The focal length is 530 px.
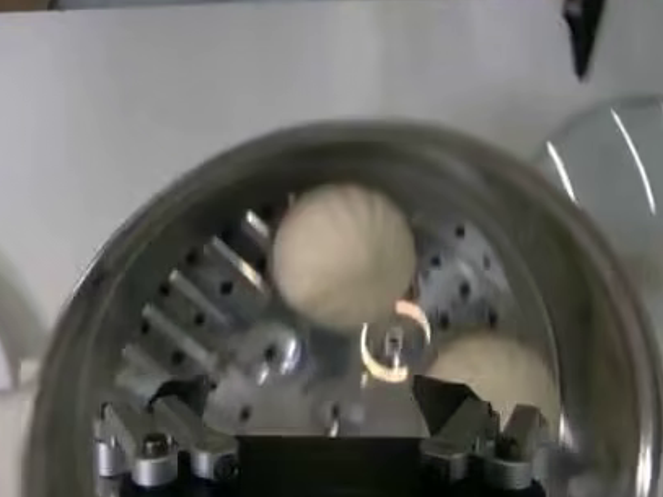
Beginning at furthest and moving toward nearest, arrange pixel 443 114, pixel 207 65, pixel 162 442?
1. pixel 443 114
2. pixel 207 65
3. pixel 162 442

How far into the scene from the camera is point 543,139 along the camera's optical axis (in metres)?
0.50

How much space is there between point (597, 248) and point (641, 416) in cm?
9.0

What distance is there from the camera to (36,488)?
8.21 inches

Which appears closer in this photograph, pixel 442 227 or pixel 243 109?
pixel 442 227

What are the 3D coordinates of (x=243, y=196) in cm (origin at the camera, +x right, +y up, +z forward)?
(-4.8, 2.8, 28.8)

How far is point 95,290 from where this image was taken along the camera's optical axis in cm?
23.8

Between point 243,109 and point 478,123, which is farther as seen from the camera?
point 478,123

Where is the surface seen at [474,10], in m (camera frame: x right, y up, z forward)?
(0.124, 0.208, 0.481)

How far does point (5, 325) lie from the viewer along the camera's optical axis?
39.1cm

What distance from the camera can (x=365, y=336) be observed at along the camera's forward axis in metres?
0.31

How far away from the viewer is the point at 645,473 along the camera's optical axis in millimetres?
270

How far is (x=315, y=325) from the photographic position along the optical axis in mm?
303

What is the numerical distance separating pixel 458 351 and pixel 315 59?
27.1 centimetres

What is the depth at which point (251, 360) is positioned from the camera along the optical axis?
0.30 metres

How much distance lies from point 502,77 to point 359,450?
41.8cm

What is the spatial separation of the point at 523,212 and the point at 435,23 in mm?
258

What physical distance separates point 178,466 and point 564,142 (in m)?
0.47

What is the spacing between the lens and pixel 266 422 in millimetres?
297

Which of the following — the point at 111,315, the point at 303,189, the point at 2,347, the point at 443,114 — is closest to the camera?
the point at 111,315

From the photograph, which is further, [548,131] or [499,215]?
[548,131]

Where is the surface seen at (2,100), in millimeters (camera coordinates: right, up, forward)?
(-252, 114, 389)

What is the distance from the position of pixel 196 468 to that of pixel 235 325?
157 mm
